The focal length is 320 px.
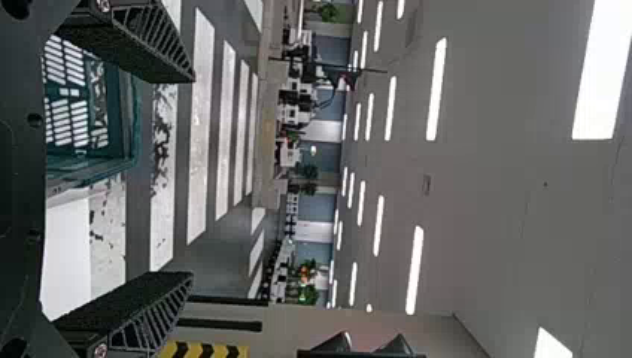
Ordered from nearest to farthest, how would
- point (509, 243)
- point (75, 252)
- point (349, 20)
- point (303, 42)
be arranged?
point (75, 252)
point (509, 243)
point (303, 42)
point (349, 20)

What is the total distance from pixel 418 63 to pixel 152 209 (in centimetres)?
432.0

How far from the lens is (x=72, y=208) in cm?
57.0

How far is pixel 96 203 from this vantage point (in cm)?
176.9

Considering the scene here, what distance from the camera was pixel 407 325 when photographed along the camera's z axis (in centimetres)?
292.7

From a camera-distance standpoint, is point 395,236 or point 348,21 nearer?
point 395,236

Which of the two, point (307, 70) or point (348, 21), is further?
point (348, 21)

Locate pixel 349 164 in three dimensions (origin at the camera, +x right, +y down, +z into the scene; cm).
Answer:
(122.1, -46.3, 1189.1)

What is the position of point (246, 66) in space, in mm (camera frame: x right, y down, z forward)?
(-1112, -1779, 5162)

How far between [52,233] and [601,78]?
2.415 metres

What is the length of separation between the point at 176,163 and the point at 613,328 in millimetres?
3045

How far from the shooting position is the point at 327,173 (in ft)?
45.816

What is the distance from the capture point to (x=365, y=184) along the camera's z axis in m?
8.519

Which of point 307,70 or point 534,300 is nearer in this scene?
point 534,300

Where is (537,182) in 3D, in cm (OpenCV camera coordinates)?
(150.0, 3.6, 217.5)

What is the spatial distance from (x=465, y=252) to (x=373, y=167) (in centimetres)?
479.5

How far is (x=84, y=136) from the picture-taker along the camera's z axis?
467 millimetres

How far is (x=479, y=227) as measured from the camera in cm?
286.2

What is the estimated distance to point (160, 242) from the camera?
258.3 cm

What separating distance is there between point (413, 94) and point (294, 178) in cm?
934.3

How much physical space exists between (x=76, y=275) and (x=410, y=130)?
196.93 inches

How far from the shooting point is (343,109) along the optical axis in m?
13.657

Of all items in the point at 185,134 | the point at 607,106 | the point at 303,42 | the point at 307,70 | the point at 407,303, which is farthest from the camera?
the point at 307,70
